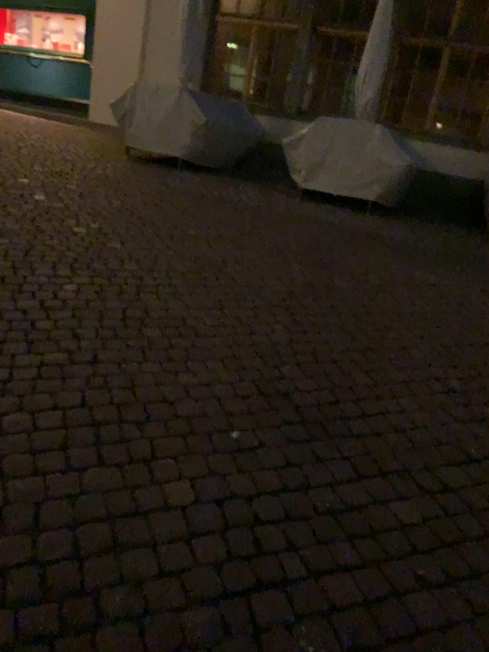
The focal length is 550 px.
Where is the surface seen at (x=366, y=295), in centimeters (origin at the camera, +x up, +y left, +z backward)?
(16, -83, -368)

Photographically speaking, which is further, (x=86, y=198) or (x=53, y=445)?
(x=86, y=198)

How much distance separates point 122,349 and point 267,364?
2.22 ft

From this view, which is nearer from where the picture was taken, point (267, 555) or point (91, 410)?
point (267, 555)

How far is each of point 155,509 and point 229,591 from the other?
13.6 inches

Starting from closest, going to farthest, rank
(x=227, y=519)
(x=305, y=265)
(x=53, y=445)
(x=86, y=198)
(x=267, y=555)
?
(x=267, y=555) → (x=227, y=519) → (x=53, y=445) → (x=305, y=265) → (x=86, y=198)

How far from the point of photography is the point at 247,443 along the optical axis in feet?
6.70

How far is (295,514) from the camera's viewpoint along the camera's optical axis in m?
1.74

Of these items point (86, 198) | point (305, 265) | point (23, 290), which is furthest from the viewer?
point (86, 198)

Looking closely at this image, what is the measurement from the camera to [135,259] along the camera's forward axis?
3.56 m

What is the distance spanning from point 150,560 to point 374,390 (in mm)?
1397

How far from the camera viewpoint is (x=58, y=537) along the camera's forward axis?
1507 millimetres

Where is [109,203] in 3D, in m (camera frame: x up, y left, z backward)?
(0.94, 1.10, -4.48)

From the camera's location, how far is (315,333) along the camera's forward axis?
2965 millimetres

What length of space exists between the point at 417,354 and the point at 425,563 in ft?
4.89

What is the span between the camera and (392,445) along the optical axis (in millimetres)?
2166

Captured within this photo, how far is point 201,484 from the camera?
180 cm

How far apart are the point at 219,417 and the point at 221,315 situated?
0.94 meters

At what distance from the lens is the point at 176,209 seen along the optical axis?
473 centimetres

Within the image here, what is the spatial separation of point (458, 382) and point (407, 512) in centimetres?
110

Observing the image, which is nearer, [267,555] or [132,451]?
[267,555]

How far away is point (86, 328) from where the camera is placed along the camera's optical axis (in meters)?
2.63

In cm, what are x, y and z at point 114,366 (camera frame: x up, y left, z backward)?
(-21, 56, -236)
